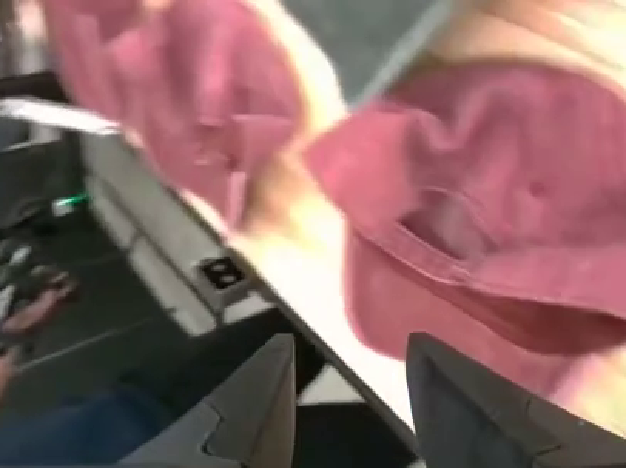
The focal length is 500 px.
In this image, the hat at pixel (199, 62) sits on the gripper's left.
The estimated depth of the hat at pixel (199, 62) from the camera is forty-one centimetres.
